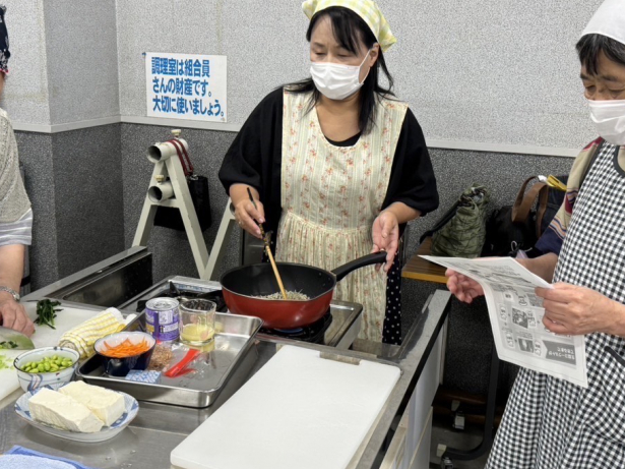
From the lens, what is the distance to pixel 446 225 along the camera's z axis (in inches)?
106

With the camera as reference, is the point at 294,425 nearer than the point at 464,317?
Yes

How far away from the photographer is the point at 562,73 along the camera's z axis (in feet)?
8.73

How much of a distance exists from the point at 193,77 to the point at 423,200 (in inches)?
64.1

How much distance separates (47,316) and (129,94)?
2.14 m

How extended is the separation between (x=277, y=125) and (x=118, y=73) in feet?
5.29

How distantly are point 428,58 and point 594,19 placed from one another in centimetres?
156

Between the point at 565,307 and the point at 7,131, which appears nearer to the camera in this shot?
the point at 565,307

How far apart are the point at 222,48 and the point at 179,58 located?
241 millimetres

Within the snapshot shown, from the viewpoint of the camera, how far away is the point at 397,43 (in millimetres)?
2811

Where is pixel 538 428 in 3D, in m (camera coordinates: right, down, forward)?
(0.53, 0.45, 1.57)

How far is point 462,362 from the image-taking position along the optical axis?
309 cm

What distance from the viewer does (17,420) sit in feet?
3.64

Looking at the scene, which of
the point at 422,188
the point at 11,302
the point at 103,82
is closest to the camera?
the point at 11,302

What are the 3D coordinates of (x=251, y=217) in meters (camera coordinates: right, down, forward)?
(-0.19, -0.05, 1.99)

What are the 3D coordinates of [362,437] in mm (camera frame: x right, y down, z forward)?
(81, 332, 1088)

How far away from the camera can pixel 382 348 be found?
4.87 feet

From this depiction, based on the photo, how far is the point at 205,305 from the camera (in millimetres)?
1401

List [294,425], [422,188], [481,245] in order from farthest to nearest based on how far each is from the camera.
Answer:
[481,245]
[422,188]
[294,425]

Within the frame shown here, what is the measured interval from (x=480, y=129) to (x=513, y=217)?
0.45 meters

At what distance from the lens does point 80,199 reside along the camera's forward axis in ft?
10.5

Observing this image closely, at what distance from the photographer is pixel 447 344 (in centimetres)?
311

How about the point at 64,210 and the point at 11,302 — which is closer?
the point at 11,302
